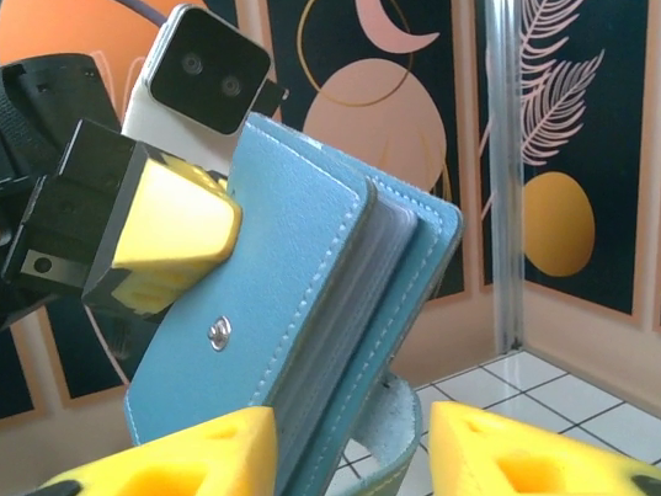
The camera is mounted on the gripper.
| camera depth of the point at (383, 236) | 10 centimeters |
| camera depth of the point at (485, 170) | 86 centimeters |
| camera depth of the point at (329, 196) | 10 centimeters |
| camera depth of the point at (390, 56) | 75 centimeters |
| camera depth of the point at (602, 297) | 75 centimeters |
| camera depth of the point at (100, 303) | 17 centimeters |
